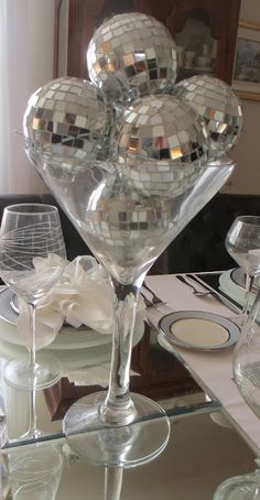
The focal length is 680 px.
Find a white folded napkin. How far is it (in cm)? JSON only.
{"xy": [75, 303], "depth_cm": 105.9}
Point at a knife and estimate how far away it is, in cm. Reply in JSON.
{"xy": [215, 294], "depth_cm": 134.4}
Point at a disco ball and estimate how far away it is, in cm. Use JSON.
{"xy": [160, 144], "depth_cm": 77.8}
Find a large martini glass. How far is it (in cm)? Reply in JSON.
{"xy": [126, 265], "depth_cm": 86.8}
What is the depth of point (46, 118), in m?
0.812
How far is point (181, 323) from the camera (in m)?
1.175
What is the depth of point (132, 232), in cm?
82.0
